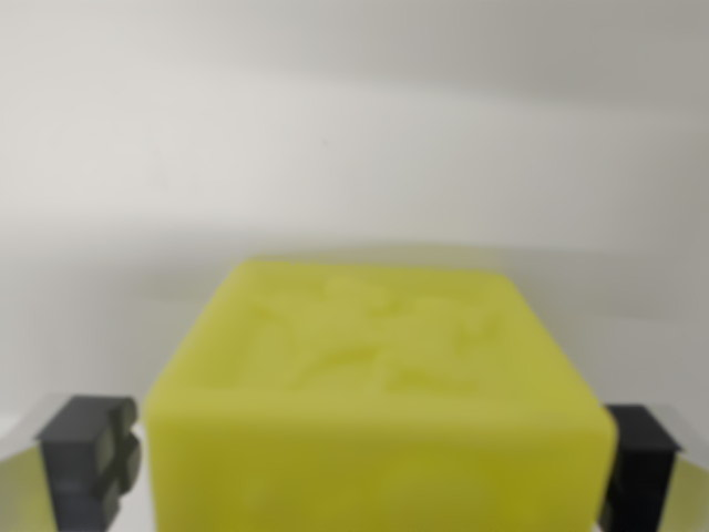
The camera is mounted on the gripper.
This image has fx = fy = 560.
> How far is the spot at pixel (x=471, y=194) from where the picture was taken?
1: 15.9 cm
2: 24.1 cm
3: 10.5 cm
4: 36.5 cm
3
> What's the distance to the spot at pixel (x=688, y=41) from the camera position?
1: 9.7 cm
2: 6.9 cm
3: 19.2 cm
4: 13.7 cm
1
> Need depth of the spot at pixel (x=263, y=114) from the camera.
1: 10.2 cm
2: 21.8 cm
1
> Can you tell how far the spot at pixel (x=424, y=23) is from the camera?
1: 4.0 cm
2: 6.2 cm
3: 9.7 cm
3
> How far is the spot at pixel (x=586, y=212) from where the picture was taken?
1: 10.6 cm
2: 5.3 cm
1
